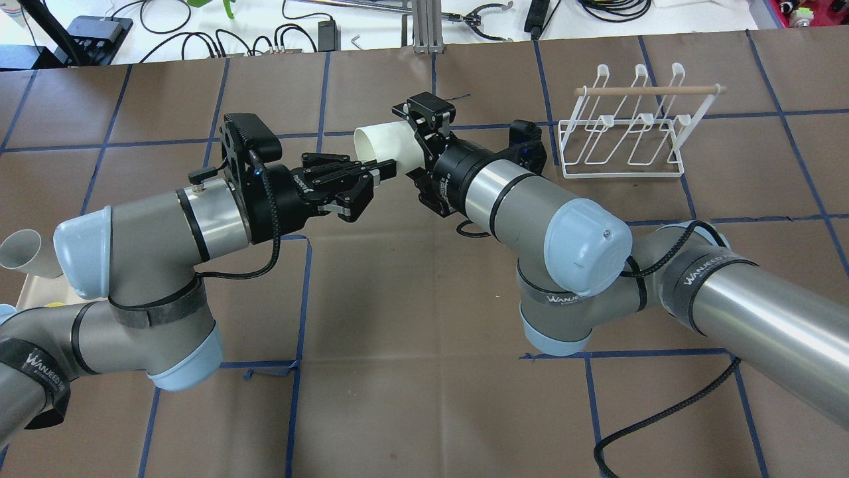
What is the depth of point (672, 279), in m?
0.443
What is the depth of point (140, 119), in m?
1.042
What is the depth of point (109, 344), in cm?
44.5
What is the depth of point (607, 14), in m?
1.203
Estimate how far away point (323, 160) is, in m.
0.547
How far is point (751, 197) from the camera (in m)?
0.874
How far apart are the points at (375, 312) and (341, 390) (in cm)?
14.2
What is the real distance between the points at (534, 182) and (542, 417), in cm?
46.5
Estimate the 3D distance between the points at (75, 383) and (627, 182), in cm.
107.0
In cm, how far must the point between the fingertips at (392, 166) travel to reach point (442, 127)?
8.2
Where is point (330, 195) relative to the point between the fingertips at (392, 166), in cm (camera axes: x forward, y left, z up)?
-7.1, 6.0, -4.2
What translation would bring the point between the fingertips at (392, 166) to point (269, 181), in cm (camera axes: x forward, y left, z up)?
-9.7, 11.6, -3.0
